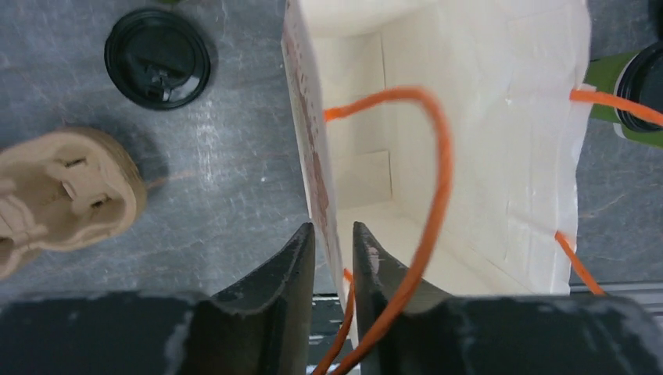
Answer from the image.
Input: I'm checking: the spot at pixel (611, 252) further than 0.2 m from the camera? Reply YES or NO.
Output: YES.
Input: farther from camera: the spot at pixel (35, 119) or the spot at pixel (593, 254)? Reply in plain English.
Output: The spot at pixel (593, 254) sits farther back.
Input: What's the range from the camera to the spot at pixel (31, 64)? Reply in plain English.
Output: It's about 0.33 m away.
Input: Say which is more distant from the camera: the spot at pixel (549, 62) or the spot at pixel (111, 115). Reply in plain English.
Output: The spot at pixel (111, 115) is more distant.
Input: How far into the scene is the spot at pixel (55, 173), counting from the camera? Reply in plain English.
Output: 0.33 m from the camera.
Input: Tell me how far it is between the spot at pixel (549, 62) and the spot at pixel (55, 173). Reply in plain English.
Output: Roughly 0.42 m.
